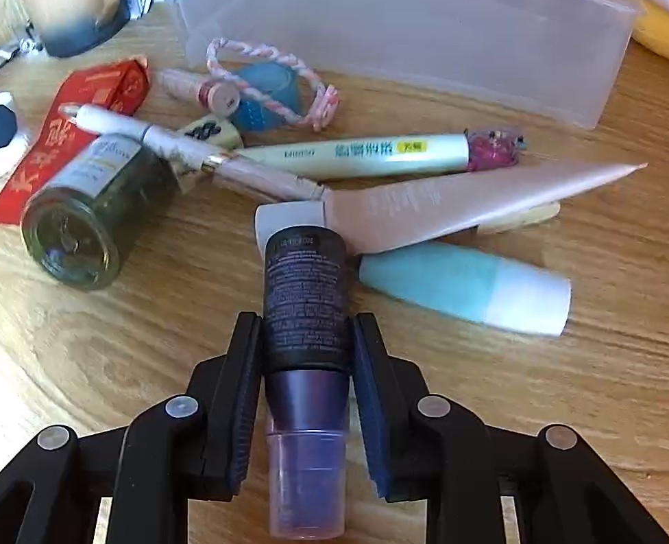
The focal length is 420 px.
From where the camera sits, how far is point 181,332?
0.466ft

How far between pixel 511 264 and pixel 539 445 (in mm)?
71

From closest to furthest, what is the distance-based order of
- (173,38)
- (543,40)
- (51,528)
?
(51,528), (543,40), (173,38)

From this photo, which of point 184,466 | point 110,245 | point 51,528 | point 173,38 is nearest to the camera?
point 51,528

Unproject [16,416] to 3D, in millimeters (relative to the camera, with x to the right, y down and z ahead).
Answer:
(-120, 61, 123)

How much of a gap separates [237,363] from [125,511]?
0.148 ft

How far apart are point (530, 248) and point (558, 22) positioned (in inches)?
3.94

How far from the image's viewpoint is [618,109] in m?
0.192

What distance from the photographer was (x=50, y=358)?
5.39 inches

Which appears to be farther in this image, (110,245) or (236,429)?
(110,245)

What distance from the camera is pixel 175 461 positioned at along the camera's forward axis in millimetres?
65

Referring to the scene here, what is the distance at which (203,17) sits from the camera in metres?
0.208

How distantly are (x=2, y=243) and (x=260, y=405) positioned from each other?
0.166 metres

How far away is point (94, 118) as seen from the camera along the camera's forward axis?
15.2 centimetres

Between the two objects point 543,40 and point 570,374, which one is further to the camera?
point 543,40

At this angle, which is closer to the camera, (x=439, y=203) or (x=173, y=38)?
(x=439, y=203)

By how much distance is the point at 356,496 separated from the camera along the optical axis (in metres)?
0.110

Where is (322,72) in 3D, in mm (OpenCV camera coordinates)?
(-6, -112, 222)

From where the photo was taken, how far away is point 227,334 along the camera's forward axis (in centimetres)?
14.1

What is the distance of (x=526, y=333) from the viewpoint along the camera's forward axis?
5.19 inches

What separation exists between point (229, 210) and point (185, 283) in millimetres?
38

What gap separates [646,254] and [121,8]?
0.423 m

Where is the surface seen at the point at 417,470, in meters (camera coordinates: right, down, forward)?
(0.015, 0.035, 0.069)
